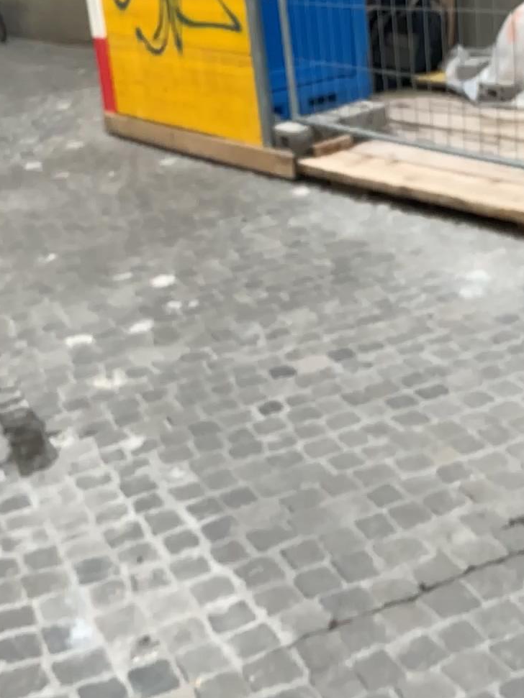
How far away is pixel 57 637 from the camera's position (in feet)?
8.28

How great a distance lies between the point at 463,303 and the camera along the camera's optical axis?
13.2 feet

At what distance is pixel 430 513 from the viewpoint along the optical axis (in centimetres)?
282

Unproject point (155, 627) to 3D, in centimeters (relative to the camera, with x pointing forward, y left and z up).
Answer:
(253, 23, -60)

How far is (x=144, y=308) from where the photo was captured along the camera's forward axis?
14.2ft

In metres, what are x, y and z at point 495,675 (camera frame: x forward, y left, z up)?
(2.26, -0.45, -0.62)

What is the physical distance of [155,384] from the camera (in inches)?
146

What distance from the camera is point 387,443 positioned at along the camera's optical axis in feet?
10.4

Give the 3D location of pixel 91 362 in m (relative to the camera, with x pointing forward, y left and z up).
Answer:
(3.94, 0.58, -0.05)

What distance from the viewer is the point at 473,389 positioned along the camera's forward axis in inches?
133

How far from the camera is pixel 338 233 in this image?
4.88 m

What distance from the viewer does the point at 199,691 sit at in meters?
2.32
